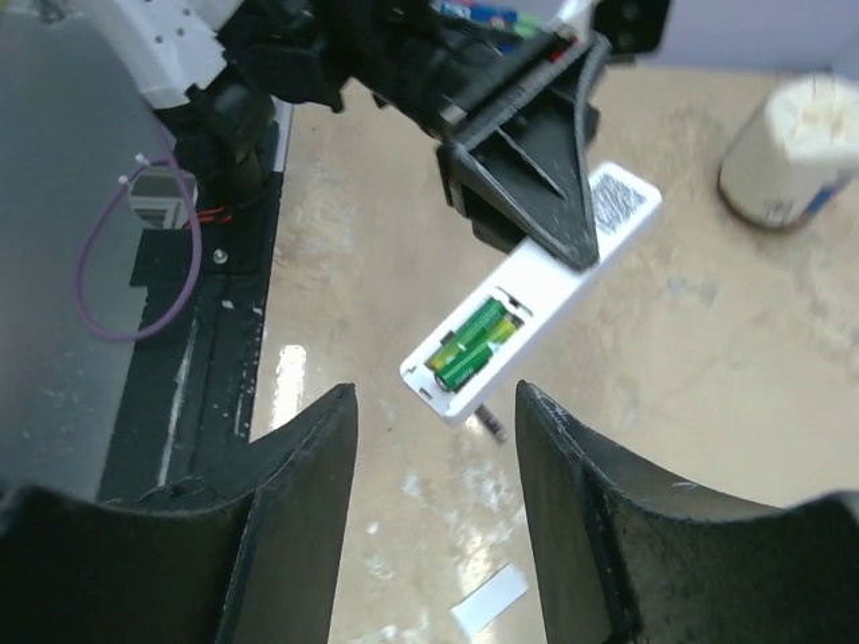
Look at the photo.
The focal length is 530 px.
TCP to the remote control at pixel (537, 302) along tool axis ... 7.9 centimetres
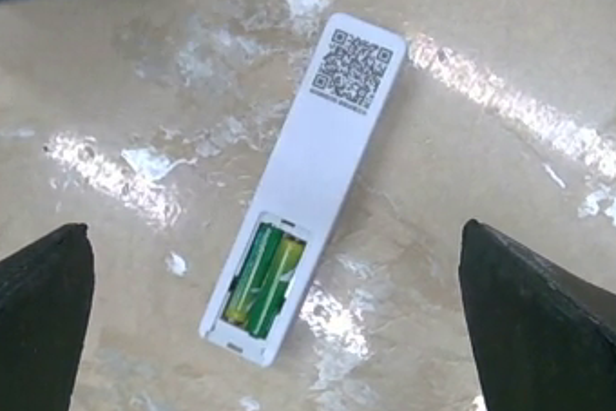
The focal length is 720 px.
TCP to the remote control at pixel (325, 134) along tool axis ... 11.1 centimetres
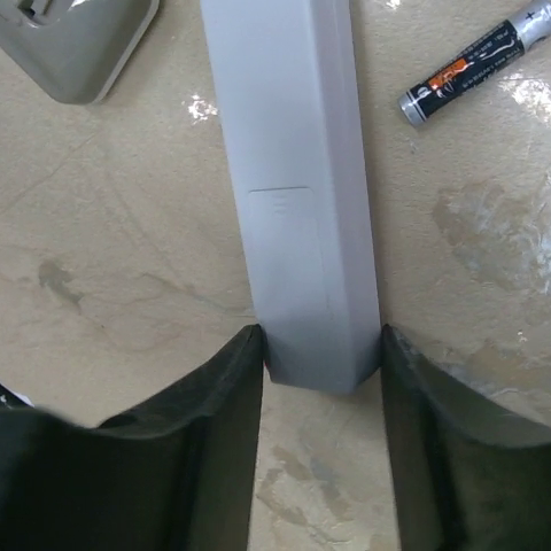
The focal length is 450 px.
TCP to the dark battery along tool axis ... 3.5 centimetres
